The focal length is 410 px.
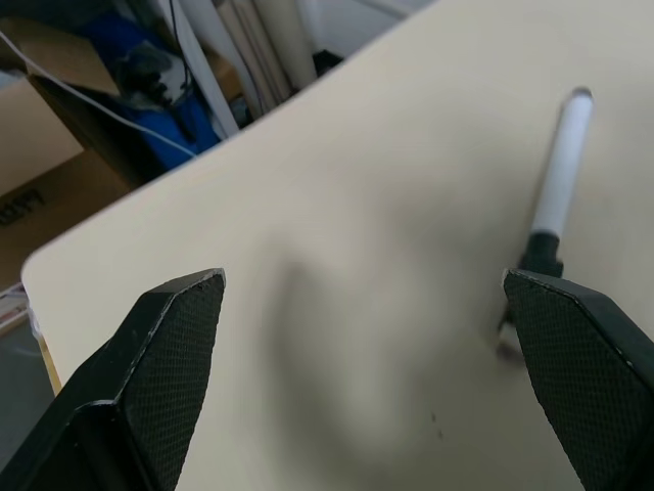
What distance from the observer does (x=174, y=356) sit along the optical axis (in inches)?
2.78

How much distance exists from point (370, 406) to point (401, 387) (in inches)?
0.40

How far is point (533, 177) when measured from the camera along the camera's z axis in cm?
14.7

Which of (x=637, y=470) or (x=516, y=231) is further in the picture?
(x=516, y=231)

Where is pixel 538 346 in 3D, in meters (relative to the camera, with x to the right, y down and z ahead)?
(0.045, 0.021, 0.086)

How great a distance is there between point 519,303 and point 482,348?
24 millimetres

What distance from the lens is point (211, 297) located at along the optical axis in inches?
3.71

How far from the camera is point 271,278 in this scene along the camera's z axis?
0.462ft

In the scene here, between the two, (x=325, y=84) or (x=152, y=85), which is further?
(x=152, y=85)

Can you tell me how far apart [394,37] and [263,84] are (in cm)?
92.9

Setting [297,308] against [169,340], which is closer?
[169,340]

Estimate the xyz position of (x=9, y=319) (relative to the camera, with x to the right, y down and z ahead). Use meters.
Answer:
(-0.644, 0.147, 0.805)

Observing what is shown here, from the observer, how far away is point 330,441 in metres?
0.109

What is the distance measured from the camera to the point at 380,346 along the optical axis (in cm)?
12.3

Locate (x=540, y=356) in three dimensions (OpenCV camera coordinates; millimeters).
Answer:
(45, 23, 85)

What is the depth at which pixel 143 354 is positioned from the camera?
2.45 inches

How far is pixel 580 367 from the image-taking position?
0.071 metres

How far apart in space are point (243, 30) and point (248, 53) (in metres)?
0.055

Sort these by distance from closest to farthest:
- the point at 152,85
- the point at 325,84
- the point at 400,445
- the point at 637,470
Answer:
the point at 637,470 → the point at 400,445 → the point at 325,84 → the point at 152,85

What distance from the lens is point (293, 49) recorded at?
1060 millimetres

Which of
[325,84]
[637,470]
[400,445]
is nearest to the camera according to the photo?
[637,470]

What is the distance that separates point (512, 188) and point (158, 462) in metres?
0.137

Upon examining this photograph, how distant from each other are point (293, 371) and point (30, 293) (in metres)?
0.124
